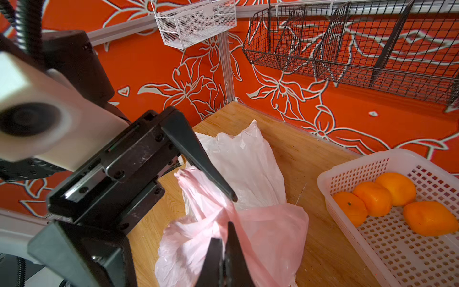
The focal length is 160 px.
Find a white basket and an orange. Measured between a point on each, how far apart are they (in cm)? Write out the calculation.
White basket: at (188, 24), depth ≈ 50.7 cm
Orange: at (351, 204), depth ≈ 38.5 cm
Gap in the image plane ≈ 64.0 cm
Depth gap = 50.7 − 38.5 = 12.2 cm
Distance = √(gap in the image plane² + depth gap²) = √(64.0² + 12.2²) = 65.2 cm
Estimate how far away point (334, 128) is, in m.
0.594
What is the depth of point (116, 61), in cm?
54.1
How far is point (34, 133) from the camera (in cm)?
7.4
